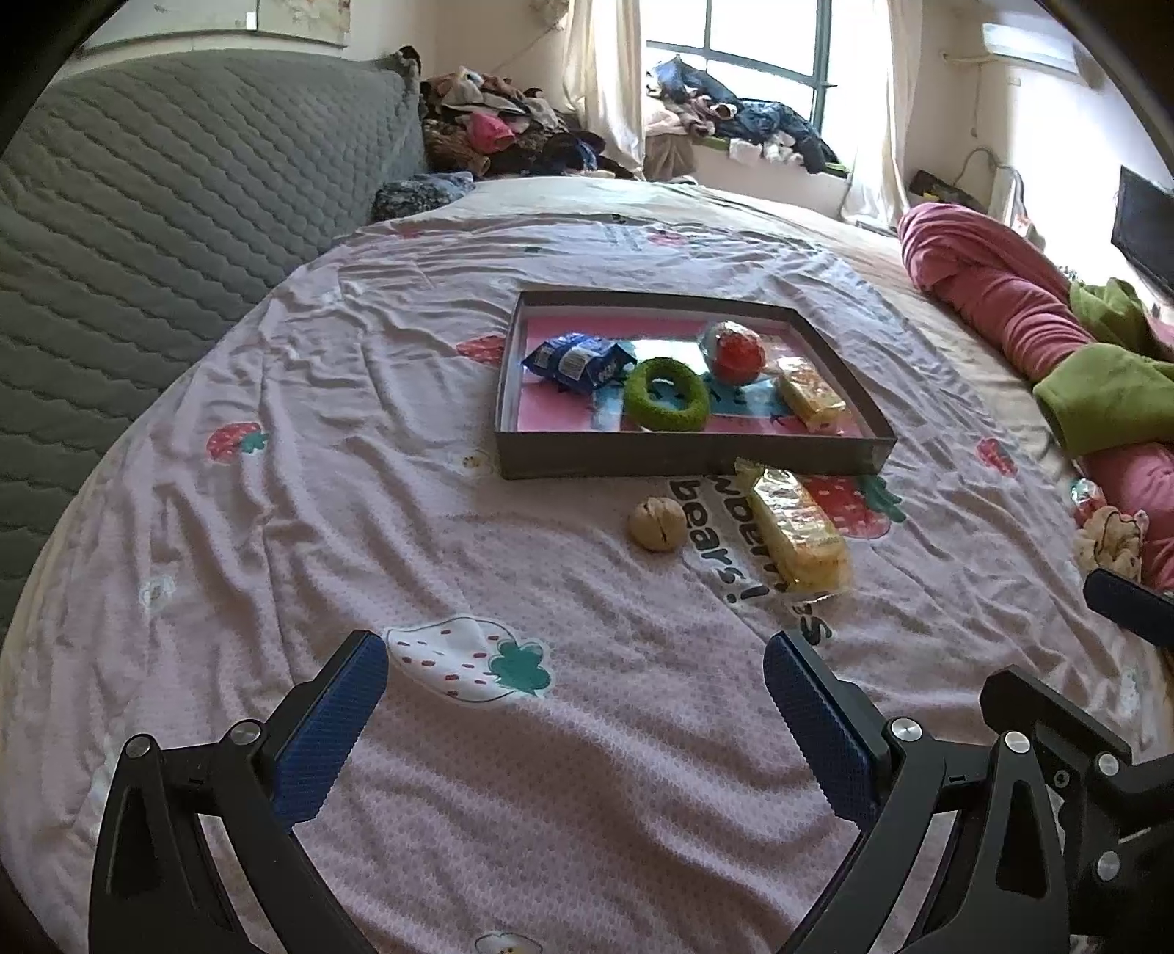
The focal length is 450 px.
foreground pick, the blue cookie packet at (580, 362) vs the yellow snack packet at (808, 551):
yellow snack packet
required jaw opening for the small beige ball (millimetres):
34
